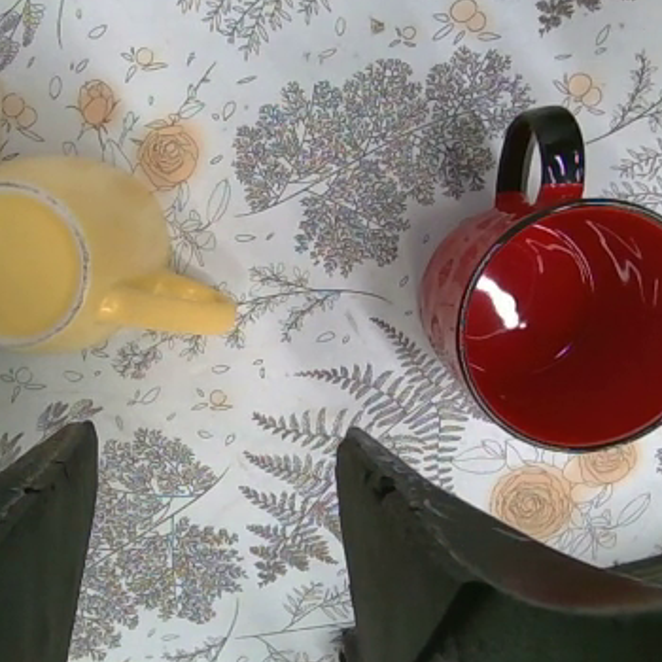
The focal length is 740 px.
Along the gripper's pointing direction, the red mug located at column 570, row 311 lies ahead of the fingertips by 5 inches.
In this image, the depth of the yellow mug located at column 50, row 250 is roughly 10 inches.
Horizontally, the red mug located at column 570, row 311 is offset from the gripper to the right.
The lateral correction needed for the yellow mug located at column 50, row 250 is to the left.
